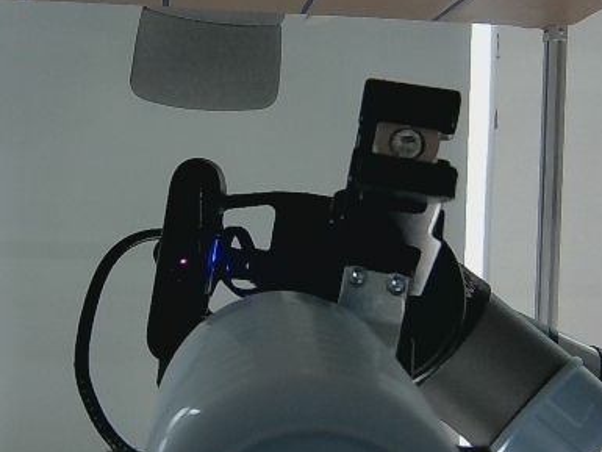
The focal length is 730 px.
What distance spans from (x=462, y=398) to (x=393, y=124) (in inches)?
8.67

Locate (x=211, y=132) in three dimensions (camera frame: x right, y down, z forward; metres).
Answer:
(-0.298, -0.314, 2.414)

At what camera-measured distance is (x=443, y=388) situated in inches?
15.40

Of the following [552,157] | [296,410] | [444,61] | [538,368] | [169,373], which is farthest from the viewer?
[444,61]

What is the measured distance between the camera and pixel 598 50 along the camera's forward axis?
2686mm

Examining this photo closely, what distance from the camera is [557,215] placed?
136.4 cm

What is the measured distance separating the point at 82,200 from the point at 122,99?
0.362 metres

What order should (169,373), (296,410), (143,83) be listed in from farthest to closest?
(143,83), (169,373), (296,410)

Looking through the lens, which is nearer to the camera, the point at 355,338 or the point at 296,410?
the point at 296,410

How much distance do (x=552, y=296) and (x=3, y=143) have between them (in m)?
1.750

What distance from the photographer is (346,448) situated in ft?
0.398

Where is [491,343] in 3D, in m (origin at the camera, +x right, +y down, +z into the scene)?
(0.100, 0.061, 0.392)

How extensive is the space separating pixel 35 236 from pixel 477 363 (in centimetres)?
217.3

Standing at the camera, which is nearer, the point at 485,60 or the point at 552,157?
the point at 552,157

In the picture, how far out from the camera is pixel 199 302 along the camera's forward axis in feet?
0.985

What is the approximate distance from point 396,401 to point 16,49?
2438 mm

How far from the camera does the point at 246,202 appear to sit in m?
0.302

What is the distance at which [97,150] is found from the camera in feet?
7.725

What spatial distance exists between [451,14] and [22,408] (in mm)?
1867

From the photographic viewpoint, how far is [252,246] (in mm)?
295

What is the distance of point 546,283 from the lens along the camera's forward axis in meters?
1.358

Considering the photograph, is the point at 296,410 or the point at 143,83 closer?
the point at 296,410

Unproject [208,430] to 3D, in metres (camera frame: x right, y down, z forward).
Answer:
(-0.016, 0.035, 0.122)
